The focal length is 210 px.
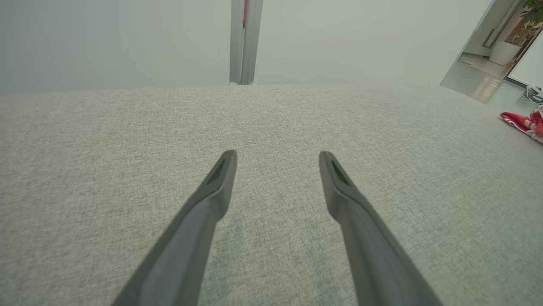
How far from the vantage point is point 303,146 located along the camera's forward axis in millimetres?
201

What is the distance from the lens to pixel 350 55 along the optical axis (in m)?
0.708

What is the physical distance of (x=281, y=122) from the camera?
23.1 cm

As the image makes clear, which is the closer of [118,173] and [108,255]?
[108,255]

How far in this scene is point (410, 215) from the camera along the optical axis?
0.157m

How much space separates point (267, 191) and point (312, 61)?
2.028 ft

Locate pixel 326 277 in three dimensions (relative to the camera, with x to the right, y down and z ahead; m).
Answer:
(0.031, 0.074, 0.115)

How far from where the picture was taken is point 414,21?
713mm

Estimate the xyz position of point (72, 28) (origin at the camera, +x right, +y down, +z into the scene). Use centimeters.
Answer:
(-41.4, -24.4, 40.8)

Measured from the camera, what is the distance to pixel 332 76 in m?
0.739

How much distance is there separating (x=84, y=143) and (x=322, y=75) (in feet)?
2.272

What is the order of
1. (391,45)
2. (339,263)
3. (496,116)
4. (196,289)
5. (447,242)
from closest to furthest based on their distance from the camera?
(196,289), (339,263), (447,242), (496,116), (391,45)

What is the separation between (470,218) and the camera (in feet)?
0.541

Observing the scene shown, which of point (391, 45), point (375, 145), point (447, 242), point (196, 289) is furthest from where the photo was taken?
point (391, 45)

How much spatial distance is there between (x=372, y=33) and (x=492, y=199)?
0.667m

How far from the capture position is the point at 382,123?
0.266 meters

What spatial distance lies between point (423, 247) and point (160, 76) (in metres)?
0.607

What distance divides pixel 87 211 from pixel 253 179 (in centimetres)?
10.6

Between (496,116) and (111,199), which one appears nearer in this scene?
(111,199)

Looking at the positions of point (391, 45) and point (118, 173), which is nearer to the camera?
point (118, 173)

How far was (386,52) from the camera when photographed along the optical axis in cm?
76.0

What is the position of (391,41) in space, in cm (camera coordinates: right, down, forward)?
(43.3, -37.6, 73.3)
